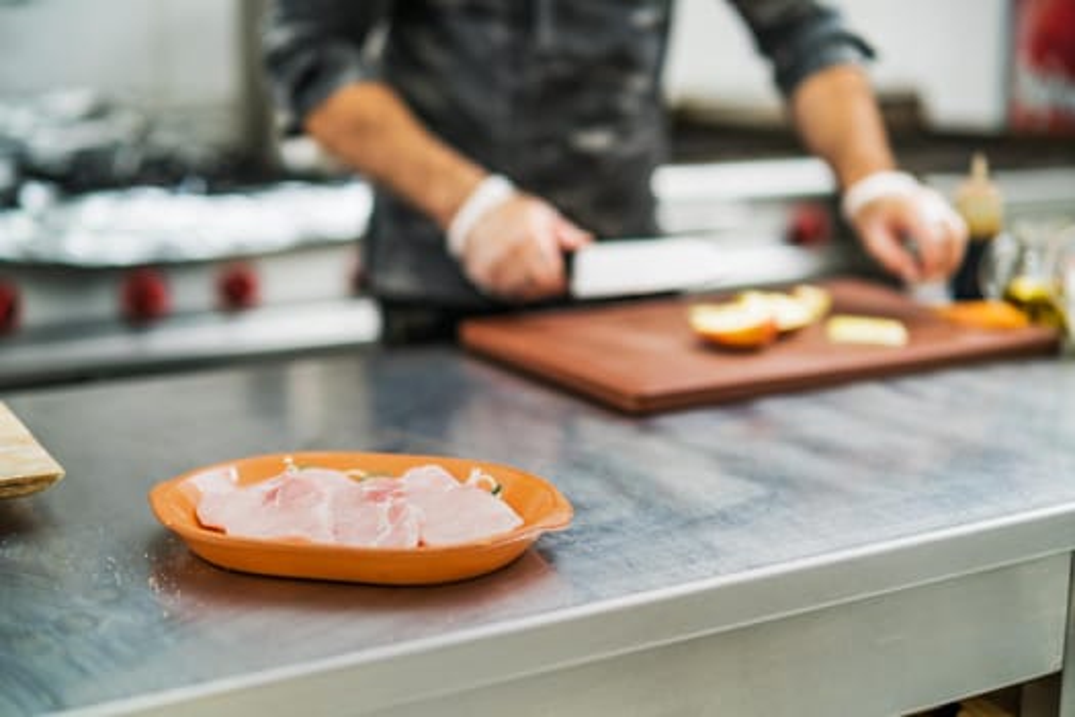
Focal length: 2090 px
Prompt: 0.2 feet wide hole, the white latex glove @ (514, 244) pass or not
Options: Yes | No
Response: No

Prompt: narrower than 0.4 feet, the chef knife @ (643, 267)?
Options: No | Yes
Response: Yes

